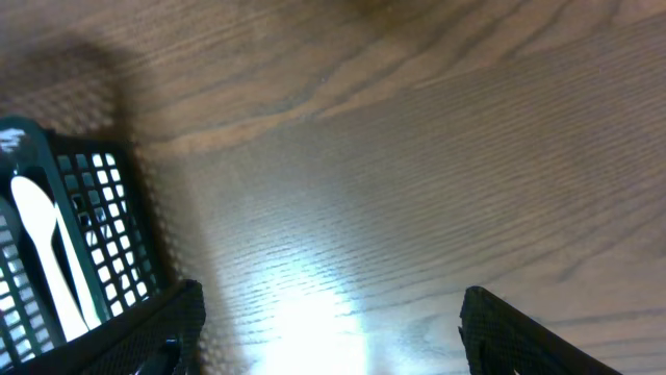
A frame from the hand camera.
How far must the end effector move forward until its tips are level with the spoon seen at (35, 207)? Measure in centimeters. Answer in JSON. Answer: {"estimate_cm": 16.3}
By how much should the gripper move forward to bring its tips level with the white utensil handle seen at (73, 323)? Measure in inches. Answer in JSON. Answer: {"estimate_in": 5.3}
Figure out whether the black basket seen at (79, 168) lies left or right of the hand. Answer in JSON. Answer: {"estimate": "left"}
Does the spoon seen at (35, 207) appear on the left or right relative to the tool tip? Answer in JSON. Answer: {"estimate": "left"}
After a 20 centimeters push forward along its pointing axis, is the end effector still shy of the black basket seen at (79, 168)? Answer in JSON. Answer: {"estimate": false}
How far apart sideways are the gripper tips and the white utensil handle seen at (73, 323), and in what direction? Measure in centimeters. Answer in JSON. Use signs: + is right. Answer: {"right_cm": -21.8}
